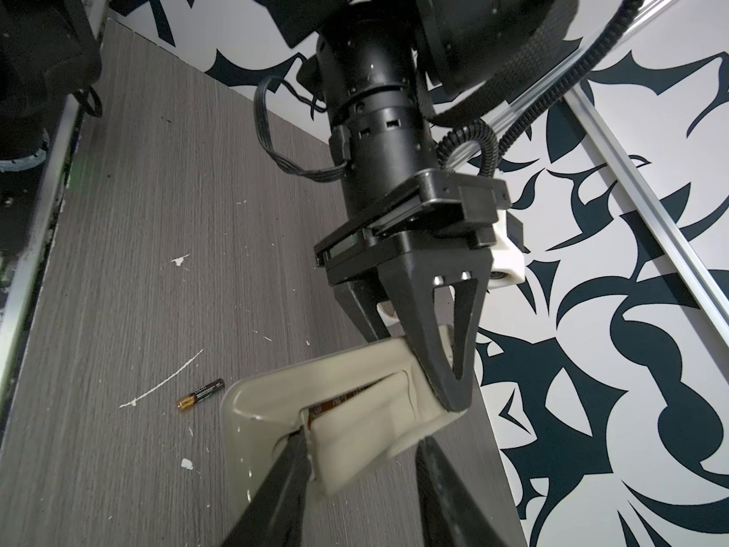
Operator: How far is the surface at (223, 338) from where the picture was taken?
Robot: ~34.2 cm
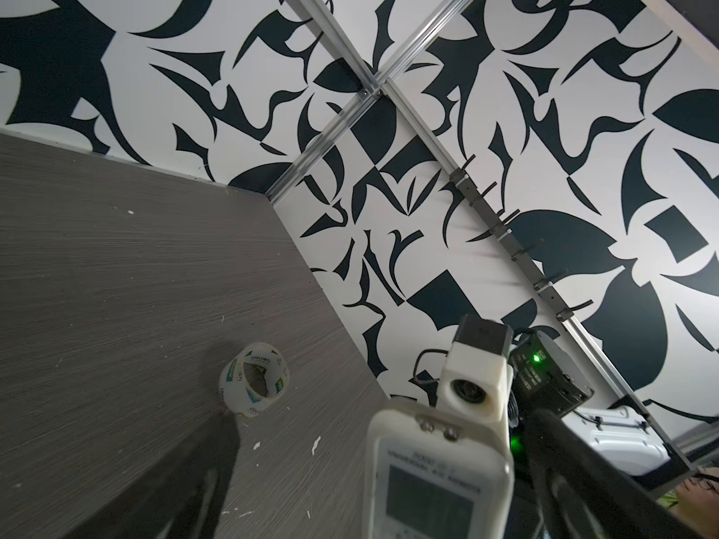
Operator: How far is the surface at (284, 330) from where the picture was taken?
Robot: ~61.1 cm
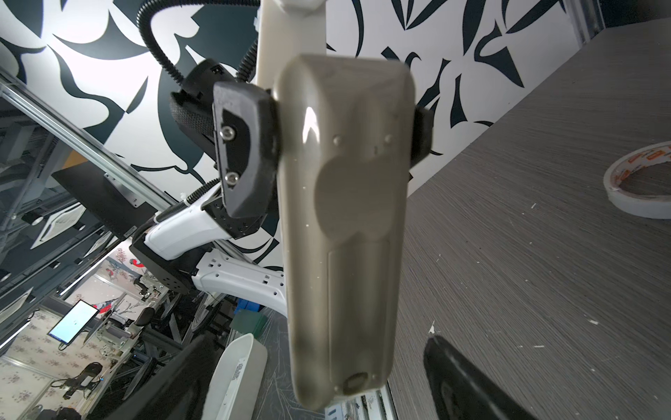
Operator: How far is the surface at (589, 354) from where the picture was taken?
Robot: ~24.5 cm
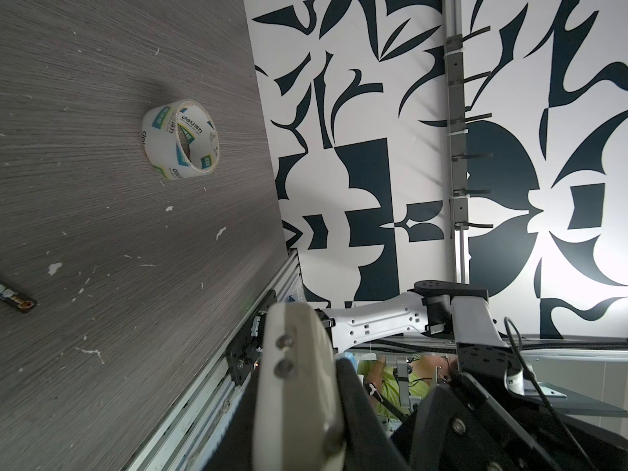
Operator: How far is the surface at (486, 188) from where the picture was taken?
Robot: ~64.7 cm
